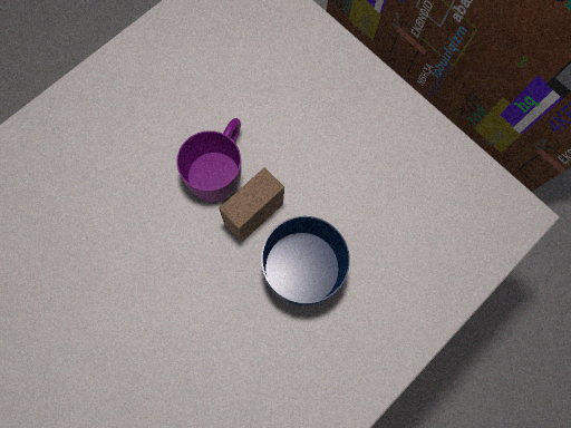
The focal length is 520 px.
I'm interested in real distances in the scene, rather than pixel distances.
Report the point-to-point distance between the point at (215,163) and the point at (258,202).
11.2cm.
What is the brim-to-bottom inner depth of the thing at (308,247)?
6.3cm.
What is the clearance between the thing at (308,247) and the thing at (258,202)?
2.6cm.
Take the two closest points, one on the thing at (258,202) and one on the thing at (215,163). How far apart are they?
1.6cm.
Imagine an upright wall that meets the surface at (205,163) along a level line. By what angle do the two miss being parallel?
90°.
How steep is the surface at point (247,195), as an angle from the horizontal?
0°.
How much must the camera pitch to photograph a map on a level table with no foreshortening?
15°.
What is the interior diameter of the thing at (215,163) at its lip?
7.1cm.
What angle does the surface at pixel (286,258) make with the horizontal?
0°.
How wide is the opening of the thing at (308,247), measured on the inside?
9.4cm.
